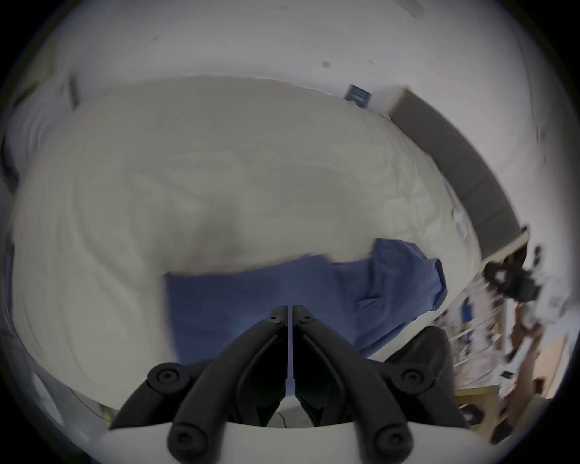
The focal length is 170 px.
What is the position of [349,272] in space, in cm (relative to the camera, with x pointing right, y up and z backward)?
(8.9, -6.0, -24.5)

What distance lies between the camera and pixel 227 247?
0.623 feet

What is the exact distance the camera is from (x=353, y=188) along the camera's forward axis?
34.4 cm

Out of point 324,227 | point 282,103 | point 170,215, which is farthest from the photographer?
point 282,103

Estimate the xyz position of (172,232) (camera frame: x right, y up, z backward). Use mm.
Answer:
(-138, 0, -170)

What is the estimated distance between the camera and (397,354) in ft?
0.768

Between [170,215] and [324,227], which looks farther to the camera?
[324,227]

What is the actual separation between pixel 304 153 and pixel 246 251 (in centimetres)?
23.2

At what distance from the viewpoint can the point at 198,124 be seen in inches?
9.33

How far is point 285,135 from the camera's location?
323 mm

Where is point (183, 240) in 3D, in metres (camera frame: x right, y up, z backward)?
(-0.123, -0.009, -0.173)

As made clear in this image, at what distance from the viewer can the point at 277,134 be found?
1.021ft

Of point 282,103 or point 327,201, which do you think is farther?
point 282,103

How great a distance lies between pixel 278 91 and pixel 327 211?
0.474m

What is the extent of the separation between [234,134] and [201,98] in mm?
165

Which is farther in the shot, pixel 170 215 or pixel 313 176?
pixel 313 176

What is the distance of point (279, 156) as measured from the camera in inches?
11.19

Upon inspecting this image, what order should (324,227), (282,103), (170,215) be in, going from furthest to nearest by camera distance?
(282,103) > (324,227) > (170,215)

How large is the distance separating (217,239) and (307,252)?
4.65 inches

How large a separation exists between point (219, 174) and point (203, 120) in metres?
0.145

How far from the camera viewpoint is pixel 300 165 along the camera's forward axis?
0.297 meters

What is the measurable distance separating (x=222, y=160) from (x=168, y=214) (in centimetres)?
11.3

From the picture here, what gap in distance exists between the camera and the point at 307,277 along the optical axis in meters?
0.216
